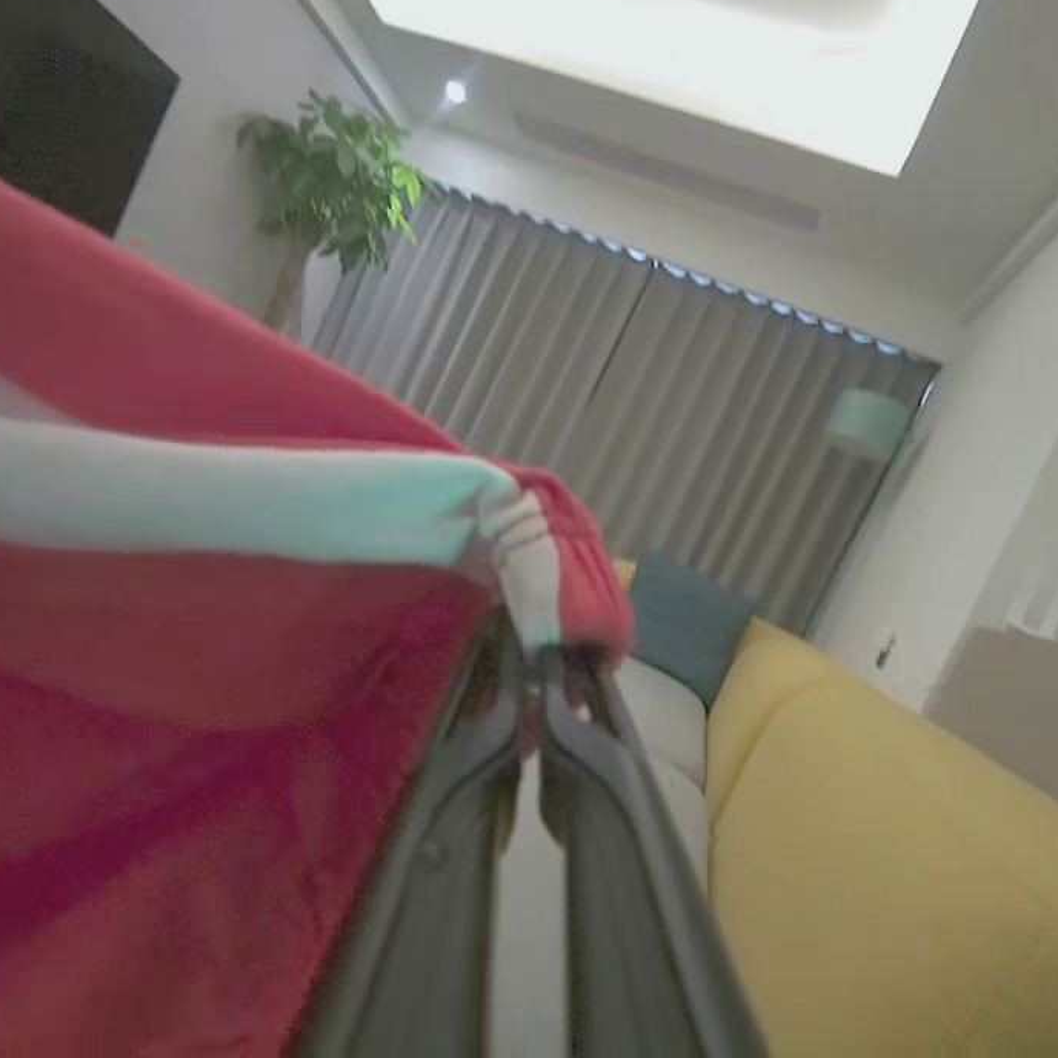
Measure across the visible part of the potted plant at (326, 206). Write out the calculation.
Real size ≈ 70.3 cm
Endpoints: (261, 215), (420, 193)
Size in pixels = √((420 - 261)² + (215 - 193)²) = 161 px
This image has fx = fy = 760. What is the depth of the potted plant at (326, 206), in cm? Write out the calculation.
Depth = focal length · real size / size in pixels = 760 · 70.3 / 161 = 331.9 cm
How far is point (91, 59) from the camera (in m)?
2.306
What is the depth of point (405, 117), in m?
3.957
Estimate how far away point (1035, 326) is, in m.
2.229
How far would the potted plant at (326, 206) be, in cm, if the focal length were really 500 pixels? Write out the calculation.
Depth = focal length · real size / size in pixels = 500 · 70.3 / 161 = 218.3 cm
